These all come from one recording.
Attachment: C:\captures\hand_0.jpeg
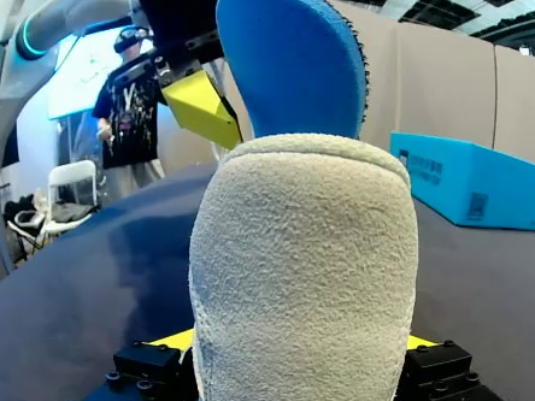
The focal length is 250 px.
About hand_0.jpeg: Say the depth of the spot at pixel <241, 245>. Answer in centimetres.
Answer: The camera is 6.2 centimeters from the spot at pixel <241, 245>.
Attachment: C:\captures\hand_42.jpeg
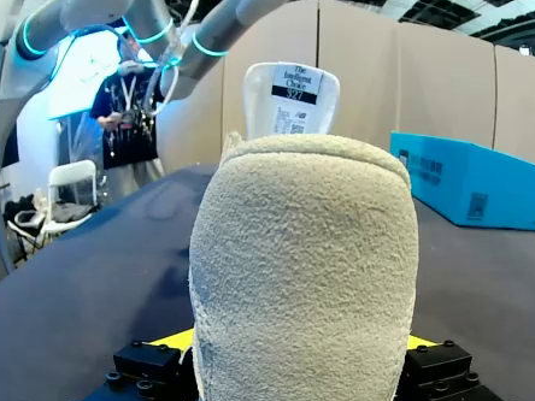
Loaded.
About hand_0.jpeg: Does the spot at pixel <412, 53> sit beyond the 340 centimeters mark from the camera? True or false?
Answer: false
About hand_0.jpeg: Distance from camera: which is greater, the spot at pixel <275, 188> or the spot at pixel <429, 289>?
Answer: Farther: the spot at pixel <429, 289>
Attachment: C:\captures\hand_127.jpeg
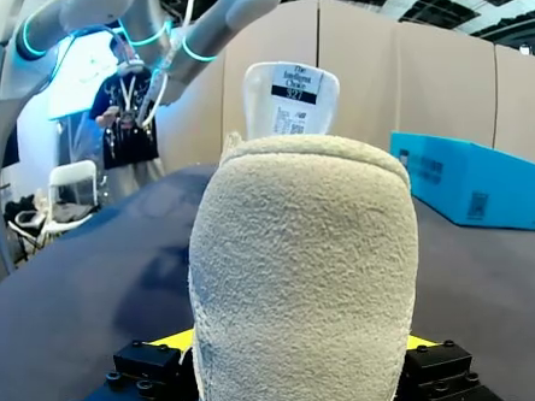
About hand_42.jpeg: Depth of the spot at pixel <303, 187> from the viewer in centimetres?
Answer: The depth is 6.2 centimeters.
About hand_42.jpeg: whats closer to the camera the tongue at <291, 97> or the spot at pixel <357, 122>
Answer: The nearer one is the tongue at <291, 97>.
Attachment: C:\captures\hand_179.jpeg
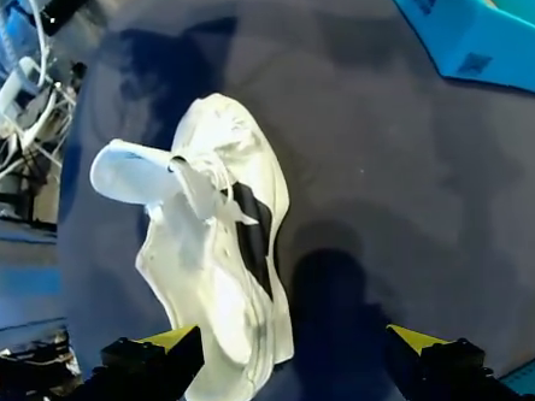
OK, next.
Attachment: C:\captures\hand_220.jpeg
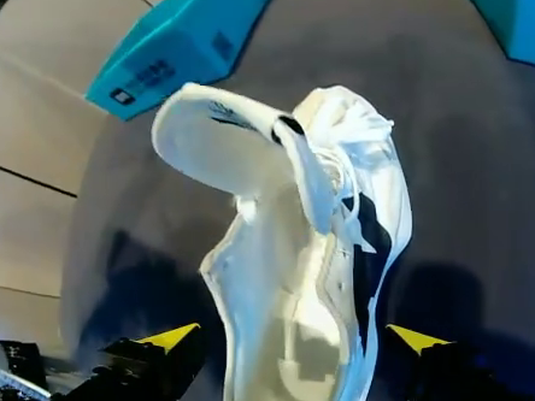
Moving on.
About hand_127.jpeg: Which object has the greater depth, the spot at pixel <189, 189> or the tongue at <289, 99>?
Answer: My answer is the spot at pixel <189, 189>.
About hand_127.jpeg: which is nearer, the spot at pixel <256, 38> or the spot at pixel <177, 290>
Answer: The nearer one is the spot at pixel <177, 290>.
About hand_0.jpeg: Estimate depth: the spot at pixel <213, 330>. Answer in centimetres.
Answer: The camera is 6.0 centimeters from the spot at pixel <213, 330>.
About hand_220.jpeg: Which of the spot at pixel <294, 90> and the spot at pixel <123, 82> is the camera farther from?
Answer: It would be the spot at pixel <123, 82>.
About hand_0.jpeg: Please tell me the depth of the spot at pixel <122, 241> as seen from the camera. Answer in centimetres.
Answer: The depth is 28.7 centimeters.
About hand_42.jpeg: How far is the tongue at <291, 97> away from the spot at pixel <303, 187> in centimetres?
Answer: I get 13.0 centimeters.
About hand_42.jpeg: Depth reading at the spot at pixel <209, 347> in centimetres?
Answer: Around 6.1 centimeters.
